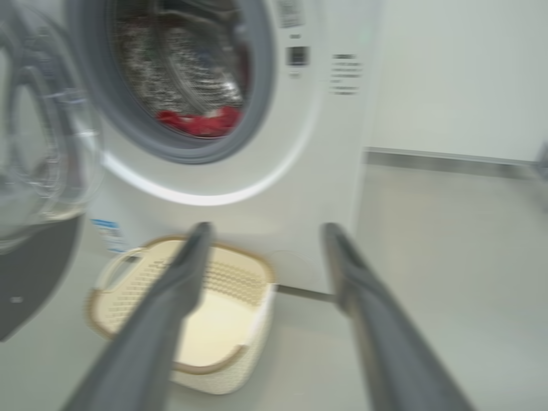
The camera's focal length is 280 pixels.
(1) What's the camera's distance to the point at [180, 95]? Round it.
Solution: roughly 28 inches
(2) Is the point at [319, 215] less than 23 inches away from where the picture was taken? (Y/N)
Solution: Y
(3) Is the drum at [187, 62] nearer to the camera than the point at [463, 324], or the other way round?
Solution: the point at [463, 324]
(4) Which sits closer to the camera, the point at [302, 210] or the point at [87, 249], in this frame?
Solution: the point at [302, 210]
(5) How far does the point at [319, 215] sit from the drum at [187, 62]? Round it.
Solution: roughly 22 inches
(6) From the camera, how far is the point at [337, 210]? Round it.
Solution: roughly 17 inches
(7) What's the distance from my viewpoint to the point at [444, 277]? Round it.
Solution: roughly 25 inches
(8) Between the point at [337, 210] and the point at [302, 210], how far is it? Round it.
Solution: roughly 2 inches
